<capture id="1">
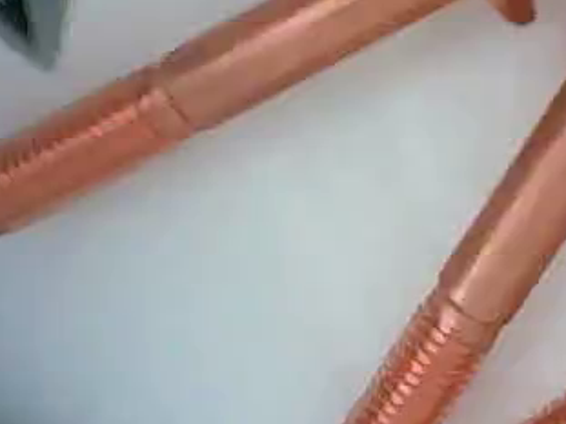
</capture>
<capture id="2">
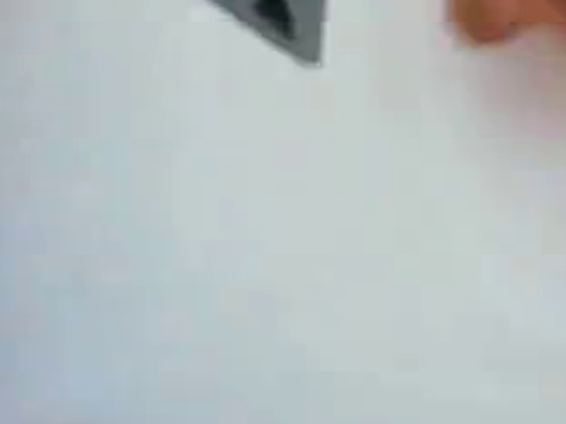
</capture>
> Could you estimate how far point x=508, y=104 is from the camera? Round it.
16 cm.
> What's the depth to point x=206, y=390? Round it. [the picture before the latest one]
17 cm.
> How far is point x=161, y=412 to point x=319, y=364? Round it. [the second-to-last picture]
3 cm.
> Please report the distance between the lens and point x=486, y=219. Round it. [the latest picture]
17 cm.
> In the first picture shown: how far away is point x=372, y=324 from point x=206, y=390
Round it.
4 cm.
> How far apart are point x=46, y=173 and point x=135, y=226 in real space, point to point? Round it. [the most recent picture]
2 cm.
